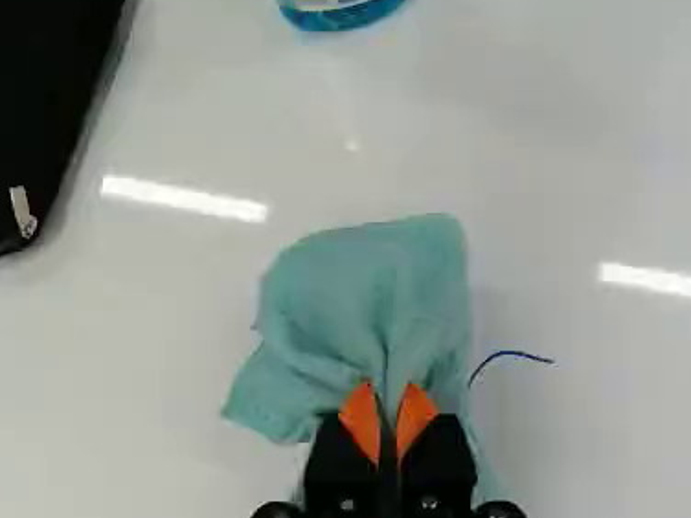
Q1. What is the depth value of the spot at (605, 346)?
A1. Around 0.266 m

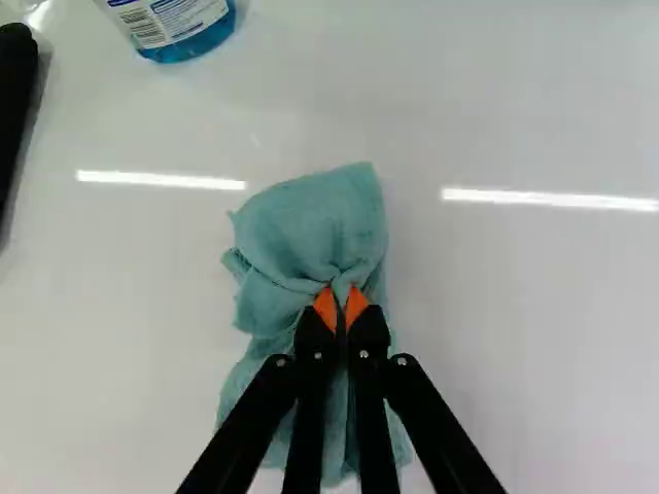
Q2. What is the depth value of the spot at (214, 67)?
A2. Around 0.253 m

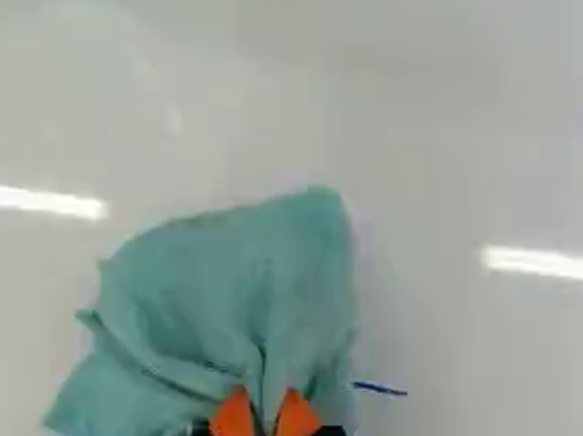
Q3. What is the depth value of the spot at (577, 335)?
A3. Around 0.245 m

